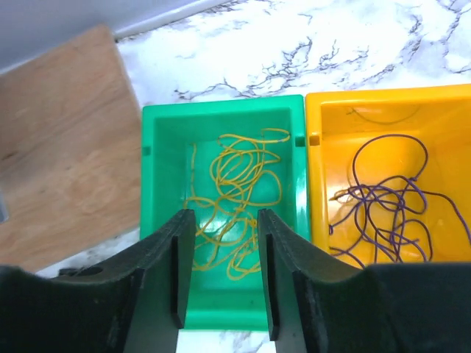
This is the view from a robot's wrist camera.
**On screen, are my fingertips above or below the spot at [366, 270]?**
above

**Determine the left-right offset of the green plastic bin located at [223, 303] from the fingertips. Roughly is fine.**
left: 6 mm

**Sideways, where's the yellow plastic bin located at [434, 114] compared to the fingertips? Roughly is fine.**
right: 154 mm

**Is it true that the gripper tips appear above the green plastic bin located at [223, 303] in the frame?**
yes

